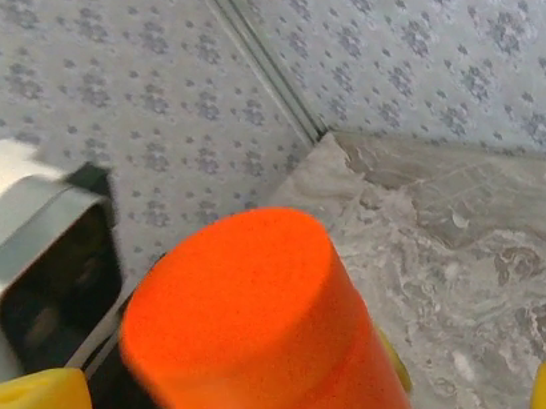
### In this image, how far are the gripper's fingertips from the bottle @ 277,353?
Approx. 9 millimeters.

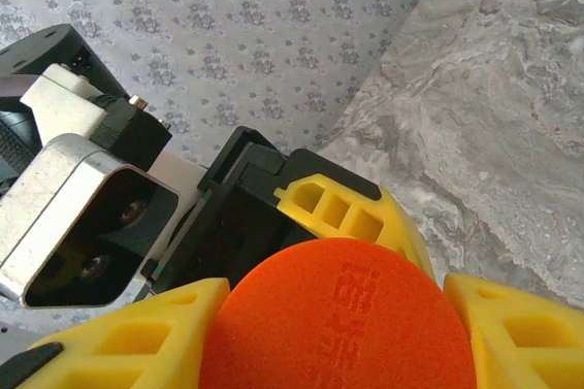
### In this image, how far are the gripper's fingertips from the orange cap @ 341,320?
Approx. 22 millimeters.

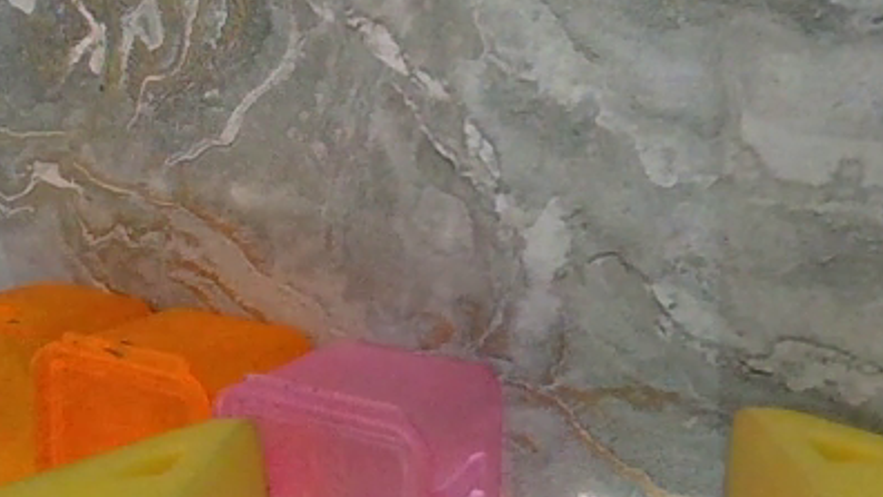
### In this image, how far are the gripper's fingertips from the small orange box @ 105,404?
Approx. 49 millimeters.

